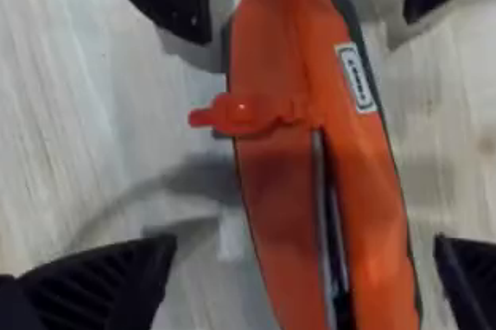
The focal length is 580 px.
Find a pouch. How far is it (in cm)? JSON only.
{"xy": [317, 207], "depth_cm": 25.3}
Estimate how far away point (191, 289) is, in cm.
35.2
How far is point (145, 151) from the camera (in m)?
0.341
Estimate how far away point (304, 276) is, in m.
0.272
